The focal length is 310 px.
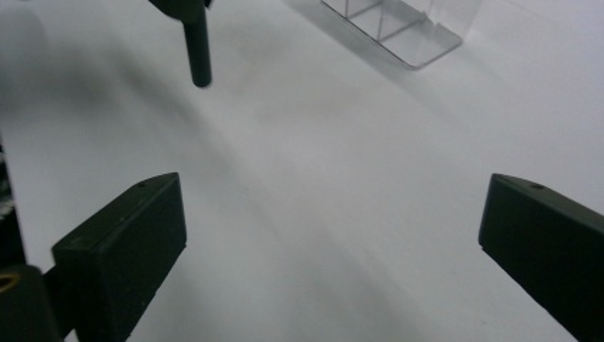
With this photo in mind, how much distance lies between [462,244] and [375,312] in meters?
0.061

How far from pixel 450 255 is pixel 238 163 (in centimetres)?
13.8

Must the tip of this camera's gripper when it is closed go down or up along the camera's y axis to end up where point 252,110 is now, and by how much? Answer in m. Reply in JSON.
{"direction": "up", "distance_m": 0.051}

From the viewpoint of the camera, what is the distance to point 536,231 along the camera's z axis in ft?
0.246

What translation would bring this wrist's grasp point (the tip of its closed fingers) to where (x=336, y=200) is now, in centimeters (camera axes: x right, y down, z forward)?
(1.3, 1.1, 7.6)

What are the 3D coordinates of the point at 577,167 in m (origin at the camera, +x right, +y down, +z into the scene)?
(0.169, -0.002, 0.188)

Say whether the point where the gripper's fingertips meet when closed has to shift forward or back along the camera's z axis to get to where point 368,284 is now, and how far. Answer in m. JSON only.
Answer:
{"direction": "forward", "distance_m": 0.050}

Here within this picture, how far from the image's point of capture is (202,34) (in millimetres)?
166

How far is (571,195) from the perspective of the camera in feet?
0.588

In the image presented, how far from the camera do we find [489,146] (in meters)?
0.200

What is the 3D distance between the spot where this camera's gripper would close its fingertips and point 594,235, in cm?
7.1

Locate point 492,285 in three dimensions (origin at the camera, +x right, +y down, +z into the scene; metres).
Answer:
(0.098, 0.059, 0.158)

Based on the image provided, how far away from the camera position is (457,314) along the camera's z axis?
152mm

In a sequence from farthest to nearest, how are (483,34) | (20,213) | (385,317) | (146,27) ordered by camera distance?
1. (146,27)
2. (483,34)
3. (20,213)
4. (385,317)

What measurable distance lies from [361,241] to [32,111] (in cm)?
26.8

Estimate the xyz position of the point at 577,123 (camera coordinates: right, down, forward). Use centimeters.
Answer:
(18.4, -3.2, 20.5)

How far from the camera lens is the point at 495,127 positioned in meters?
0.207

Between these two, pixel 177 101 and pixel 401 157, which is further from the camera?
pixel 177 101

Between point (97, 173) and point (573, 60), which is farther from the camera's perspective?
point (573, 60)

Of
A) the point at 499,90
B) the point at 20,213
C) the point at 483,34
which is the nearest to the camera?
the point at 20,213

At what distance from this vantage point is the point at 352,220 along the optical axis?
0.181 meters

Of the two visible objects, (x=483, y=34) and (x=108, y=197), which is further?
(x=483, y=34)

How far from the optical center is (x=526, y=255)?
0.256 feet

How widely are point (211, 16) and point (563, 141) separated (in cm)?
29.8

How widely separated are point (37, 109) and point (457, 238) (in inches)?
12.41

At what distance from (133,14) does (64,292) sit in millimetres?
318

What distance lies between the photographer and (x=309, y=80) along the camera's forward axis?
0.241 metres
